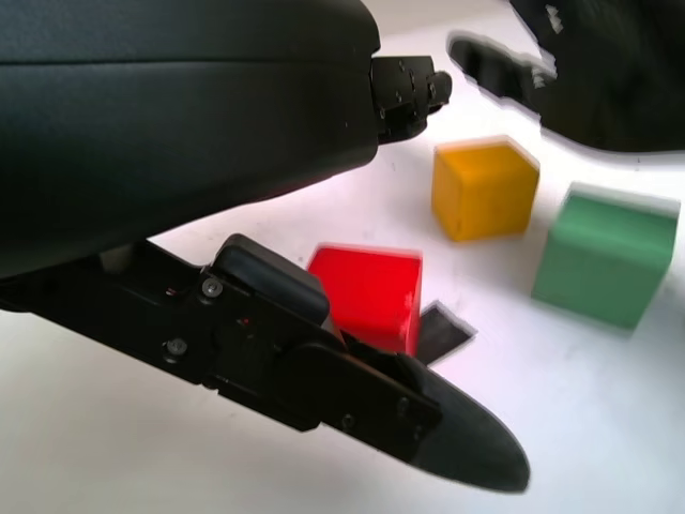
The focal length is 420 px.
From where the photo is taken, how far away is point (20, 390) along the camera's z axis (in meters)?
0.202

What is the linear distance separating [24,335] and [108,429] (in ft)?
0.276

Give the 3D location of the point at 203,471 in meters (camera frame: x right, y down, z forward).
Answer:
(-0.057, 0.091, 0.174)

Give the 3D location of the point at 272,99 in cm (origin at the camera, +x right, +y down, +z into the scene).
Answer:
(-1.0, -2.3, 6.1)

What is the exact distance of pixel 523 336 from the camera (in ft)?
0.680

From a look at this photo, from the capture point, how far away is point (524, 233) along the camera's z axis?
0.854 feet

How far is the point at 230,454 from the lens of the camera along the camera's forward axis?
7.00 inches

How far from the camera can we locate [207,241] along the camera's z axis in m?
0.264

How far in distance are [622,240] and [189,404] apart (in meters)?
0.208

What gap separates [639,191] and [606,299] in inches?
5.36

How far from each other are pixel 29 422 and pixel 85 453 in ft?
0.116

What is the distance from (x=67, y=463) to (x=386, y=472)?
0.446 feet

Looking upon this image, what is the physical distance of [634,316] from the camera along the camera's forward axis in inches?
7.77

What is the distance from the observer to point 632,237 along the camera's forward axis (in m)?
0.182

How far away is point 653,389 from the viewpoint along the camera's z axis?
0.184m

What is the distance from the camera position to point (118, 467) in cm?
17.6

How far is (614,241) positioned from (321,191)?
0.178 m

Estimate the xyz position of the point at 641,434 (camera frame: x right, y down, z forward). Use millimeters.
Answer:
(124, 75, 172)
